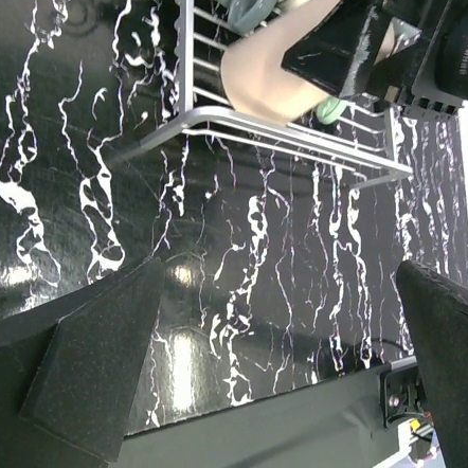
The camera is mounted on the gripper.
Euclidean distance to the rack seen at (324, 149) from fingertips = 10.0 inches
